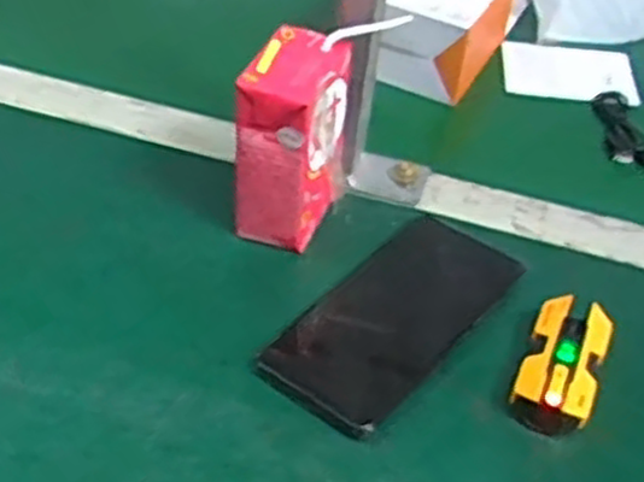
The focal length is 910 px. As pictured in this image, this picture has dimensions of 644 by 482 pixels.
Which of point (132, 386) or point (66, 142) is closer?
point (132, 386)

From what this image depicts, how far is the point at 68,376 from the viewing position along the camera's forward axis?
1.534 feet

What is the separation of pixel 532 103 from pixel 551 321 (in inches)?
10.31

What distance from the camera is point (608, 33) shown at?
0.74m

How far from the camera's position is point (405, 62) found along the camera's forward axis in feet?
2.18

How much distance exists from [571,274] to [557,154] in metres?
0.17

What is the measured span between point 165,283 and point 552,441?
0.769ft

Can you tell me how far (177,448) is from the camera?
1.432ft

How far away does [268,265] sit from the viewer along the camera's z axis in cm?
54.1

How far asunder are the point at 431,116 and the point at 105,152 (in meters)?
0.24

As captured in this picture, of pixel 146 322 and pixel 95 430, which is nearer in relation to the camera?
pixel 95 430

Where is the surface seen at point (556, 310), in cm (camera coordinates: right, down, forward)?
(12.6, 3.7, 48.4)

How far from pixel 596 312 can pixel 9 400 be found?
0.31m

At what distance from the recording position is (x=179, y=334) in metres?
0.50

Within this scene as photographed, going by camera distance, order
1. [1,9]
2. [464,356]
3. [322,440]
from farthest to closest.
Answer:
1. [1,9]
2. [464,356]
3. [322,440]

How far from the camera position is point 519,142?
2.242ft

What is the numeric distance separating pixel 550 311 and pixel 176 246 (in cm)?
22.3

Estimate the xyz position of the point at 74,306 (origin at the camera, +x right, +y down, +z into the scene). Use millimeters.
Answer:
(-137, 37, 508)

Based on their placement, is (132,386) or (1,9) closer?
(132,386)

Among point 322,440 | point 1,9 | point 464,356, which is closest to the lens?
point 322,440

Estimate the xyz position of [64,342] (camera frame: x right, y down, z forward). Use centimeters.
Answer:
(-13.7, 5.4, 48.7)

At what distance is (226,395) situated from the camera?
1.521 ft

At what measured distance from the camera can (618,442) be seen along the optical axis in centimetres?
44.5
